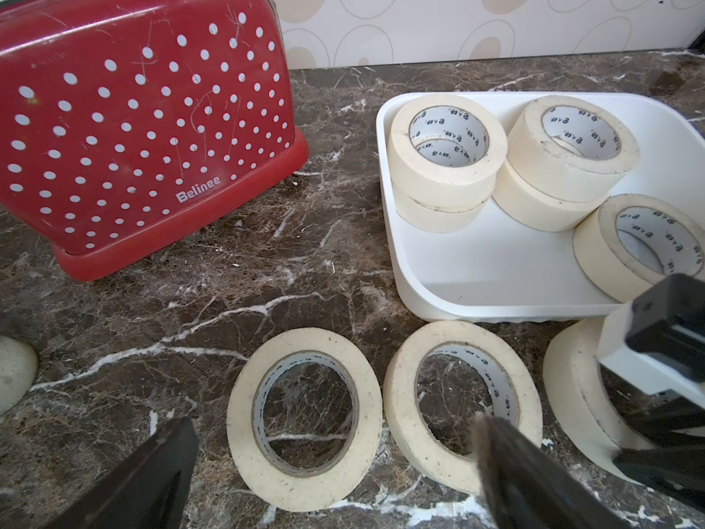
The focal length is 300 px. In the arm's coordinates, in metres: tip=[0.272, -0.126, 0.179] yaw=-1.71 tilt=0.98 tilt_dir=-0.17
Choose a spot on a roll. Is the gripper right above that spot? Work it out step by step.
Roll: at (296, 489)
Spot straight below the gripper: (329, 438)
Error right in the image ≈ -0.021 m
Error up in the image ≈ -0.028 m
Image right, in the arm's axes = (cos(yaw), sin(yaw)) = (cos(-1.71), sin(-1.71)) = (-0.139, -0.990)
Image up, in the arm's axes = (-sin(yaw), cos(yaw)) = (0.990, -0.139)
Move = error right · image right + error up · image up = -0.021 · (-0.139, -0.990) + (-0.028) · (0.990, -0.139) = (-0.025, 0.025) m
Target = tip + move = (0.272, -0.126) + (-0.025, 0.025) = (0.247, -0.101) m
Distance to move = √((-0.025)² + 0.025²) = 0.035 m
Lined up (within 0.02 m)? 0.035 ≥ 0.02, so no
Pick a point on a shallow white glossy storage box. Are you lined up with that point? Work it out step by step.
Shallow white glossy storage box: at (499, 270)
Spot straight below the gripper: (329, 438)
Error right in the image ≈ 0.183 m
Error up in the image ≈ 0.147 m
Image right, in the arm's axes = (cos(yaw), sin(yaw)) = (cos(-1.71), sin(-1.71)) = (-0.139, -0.990)
Image up, in the arm's axes = (-sin(yaw), cos(yaw)) = (0.990, -0.139)
Move = error right · image right + error up · image up = 0.183 · (-0.139, -0.990) + 0.147 · (0.990, -0.139) = (0.120, -0.202) m
Target = tip + move = (0.272, -0.126) + (0.120, -0.202) = (0.392, -0.328) m
Distance to move = √(0.120² + (-0.202)²) = 0.235 m
Lined up (within 0.02 m)? 0.235 ≥ 0.02, so no
